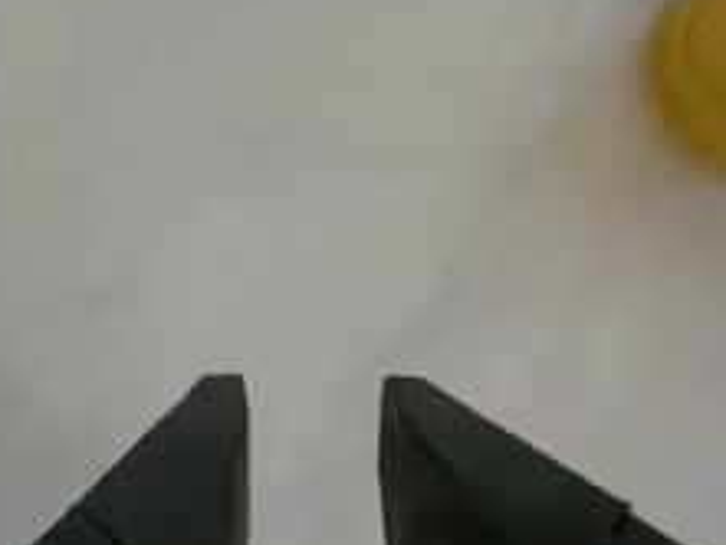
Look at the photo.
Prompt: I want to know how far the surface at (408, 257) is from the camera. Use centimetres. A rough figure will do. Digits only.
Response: 28

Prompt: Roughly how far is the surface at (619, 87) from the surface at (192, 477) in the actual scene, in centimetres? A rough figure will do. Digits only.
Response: 26

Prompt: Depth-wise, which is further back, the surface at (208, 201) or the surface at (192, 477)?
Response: surface at (208, 201)

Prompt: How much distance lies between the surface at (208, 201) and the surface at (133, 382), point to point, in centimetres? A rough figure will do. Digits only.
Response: 5

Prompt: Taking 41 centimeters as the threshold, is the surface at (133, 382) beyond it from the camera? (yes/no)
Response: No

